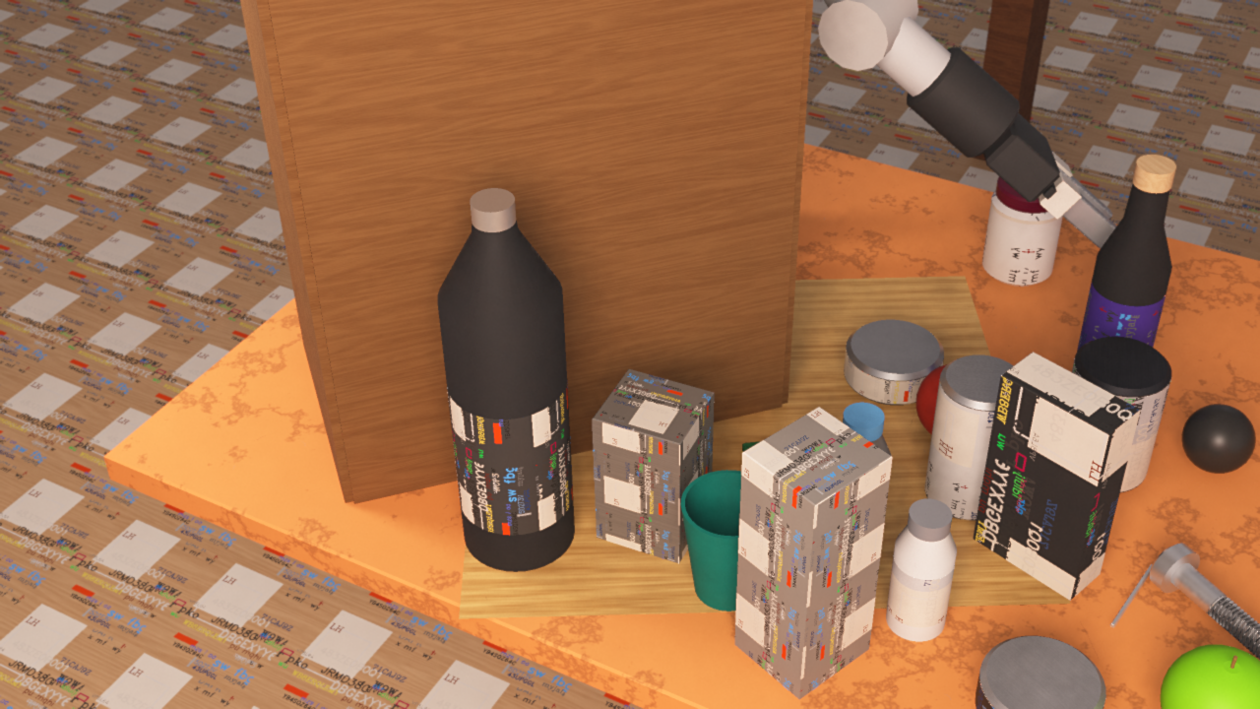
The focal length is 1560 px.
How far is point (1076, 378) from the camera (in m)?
1.117
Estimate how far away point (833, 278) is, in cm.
150.3
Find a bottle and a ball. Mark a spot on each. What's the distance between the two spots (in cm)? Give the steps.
Bottle: at (1133, 261), depth ≈ 125.1 cm
Ball: at (1219, 438), depth ≈ 124.5 cm
Offset across the image ≈ 15.6 cm
Depth offset = 125.1 − 124.5 = 0.6 cm
Distance = √(offset across the image² + depth offset²) = √(15.6² + 0.6²) = 15.6 cm
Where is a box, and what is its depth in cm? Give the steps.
Position in the image: (809, 549)
Edges: (738, 544), (879, 561)
Span in pixels = √((879 − 738)² + (561 − 544)²) = 142 px
Physical span ≈ 9.8 cm
Distance = focal length × physical span ÷ span in pixels = 1560 × 9.8 ÷ 142 = 107.7 cm
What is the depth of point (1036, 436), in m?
1.123
